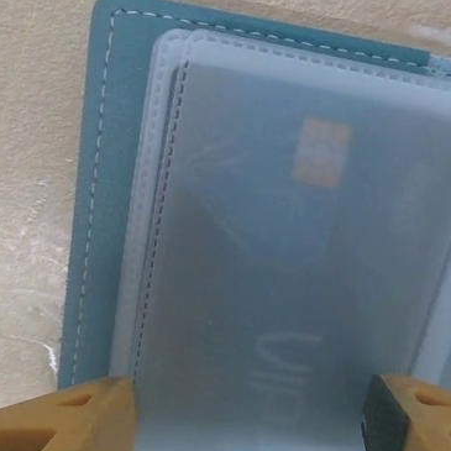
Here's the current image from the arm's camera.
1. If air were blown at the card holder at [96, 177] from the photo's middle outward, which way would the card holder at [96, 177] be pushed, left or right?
left
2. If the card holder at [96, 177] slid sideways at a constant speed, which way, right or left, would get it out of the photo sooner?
left
